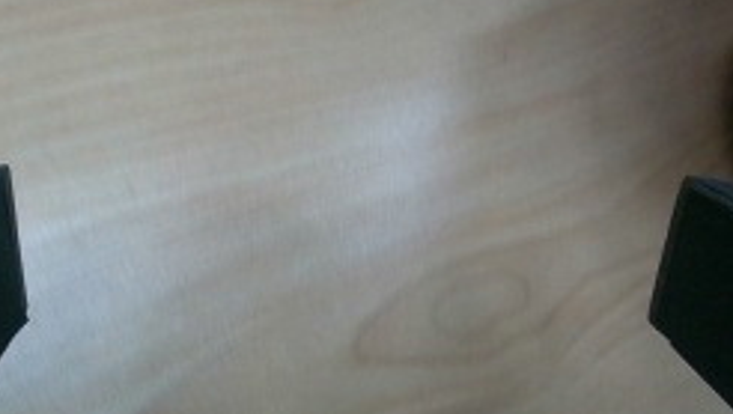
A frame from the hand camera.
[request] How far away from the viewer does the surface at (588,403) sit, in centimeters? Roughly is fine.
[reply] It's roughly 14 cm from the lens.
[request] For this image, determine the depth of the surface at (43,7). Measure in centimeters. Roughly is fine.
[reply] The camera is 16 cm from the surface at (43,7).
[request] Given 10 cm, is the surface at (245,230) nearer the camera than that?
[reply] No.
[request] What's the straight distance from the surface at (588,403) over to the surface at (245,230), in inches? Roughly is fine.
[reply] roughly 3 in
